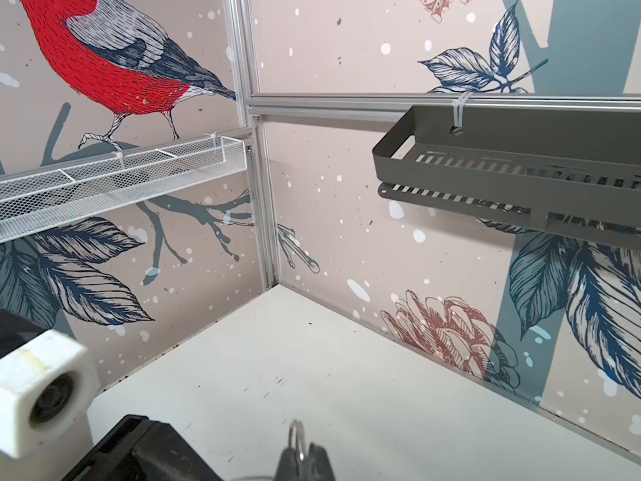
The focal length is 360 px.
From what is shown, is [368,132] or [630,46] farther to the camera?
[368,132]

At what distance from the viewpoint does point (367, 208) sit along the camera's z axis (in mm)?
712

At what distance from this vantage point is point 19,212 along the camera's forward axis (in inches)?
19.73

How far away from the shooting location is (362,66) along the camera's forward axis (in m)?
0.622

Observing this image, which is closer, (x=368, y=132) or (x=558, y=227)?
(x=558, y=227)

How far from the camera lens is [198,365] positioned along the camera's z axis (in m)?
0.675

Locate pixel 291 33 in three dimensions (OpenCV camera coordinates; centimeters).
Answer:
(-5.6, -36.1, 68.8)

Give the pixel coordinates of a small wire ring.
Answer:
(296, 436)

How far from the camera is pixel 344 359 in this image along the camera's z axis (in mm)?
673

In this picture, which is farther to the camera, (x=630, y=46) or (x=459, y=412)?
(x=459, y=412)

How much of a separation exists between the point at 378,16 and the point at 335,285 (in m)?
0.496

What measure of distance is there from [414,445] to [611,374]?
11.56 inches

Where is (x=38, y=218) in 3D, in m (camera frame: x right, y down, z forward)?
(-0.404, -0.029, 0.496)

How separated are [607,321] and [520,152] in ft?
0.832

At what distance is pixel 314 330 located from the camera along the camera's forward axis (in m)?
0.751

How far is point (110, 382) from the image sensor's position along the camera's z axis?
27.75 inches

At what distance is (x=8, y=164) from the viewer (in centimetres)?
52.2

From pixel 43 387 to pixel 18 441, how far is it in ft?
0.057
